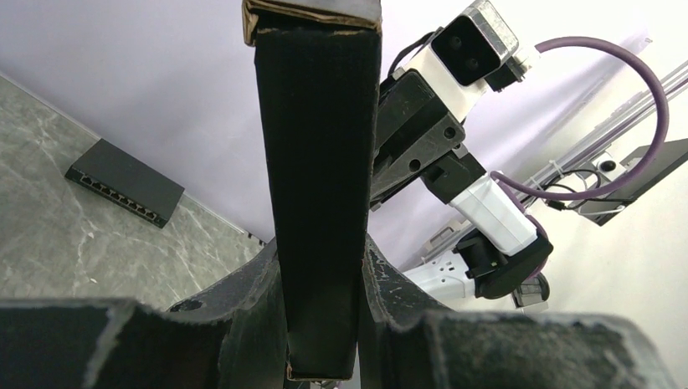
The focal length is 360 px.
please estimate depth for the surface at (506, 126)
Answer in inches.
The surface at (506, 126) sits about 31.0 in away.
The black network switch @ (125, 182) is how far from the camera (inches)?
I'd say 22.9 in.
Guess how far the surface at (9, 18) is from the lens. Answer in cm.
The camera is 58.3 cm from the surface at (9, 18).
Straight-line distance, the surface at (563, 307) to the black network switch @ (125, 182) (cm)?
Around 148.7 cm.
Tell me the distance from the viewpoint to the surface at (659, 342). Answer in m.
I'd estimate 1.593 m.
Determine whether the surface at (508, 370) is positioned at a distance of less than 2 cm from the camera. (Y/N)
N
